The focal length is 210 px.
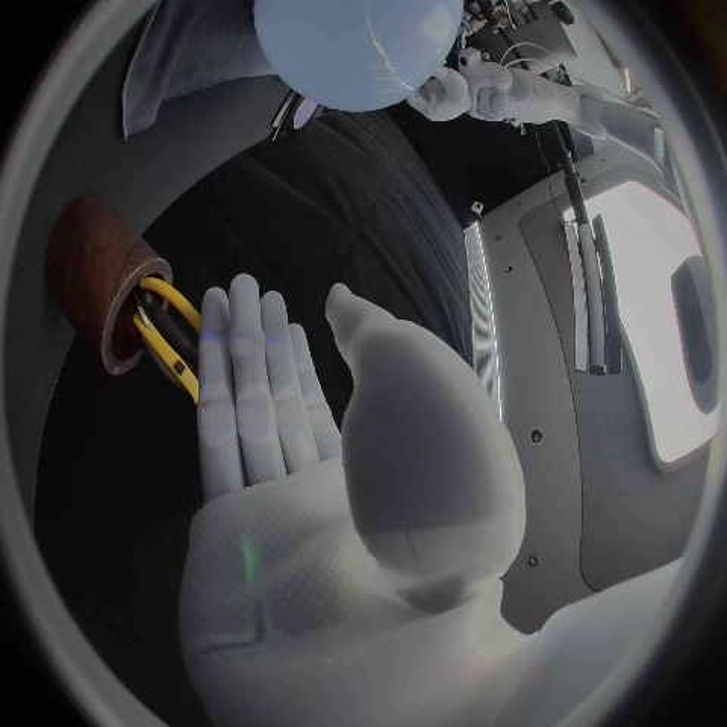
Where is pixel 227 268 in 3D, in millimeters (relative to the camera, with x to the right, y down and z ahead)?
(-381, -221, 501)

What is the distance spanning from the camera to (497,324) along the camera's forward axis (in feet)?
5.06

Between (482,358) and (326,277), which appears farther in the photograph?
(482,358)

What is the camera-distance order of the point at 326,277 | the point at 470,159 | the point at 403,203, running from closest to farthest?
the point at 326,277 < the point at 403,203 < the point at 470,159

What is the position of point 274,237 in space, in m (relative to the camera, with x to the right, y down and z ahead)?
(-0.285, -0.345, 0.613)

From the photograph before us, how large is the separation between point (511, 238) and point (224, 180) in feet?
8.22

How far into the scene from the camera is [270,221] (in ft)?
1.99

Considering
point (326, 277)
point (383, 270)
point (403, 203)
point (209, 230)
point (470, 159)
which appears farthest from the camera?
point (470, 159)

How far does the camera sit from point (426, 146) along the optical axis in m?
1.80

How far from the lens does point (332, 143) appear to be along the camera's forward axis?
887mm

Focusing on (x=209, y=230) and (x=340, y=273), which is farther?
(x=340, y=273)

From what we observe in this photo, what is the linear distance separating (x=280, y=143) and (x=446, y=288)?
4.514 feet

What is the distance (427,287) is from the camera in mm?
1286

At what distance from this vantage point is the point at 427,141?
69.59 inches

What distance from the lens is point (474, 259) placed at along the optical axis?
80.18 inches

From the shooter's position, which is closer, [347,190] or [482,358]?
[347,190]

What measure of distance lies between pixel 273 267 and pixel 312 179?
44.6cm

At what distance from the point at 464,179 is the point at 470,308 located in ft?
4.55

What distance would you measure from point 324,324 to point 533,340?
1567mm

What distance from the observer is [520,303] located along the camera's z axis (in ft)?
4.63

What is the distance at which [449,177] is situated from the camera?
1.98 metres

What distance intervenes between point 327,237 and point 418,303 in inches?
25.17

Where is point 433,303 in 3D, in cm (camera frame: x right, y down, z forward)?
(51.8, -32.2, 130.6)
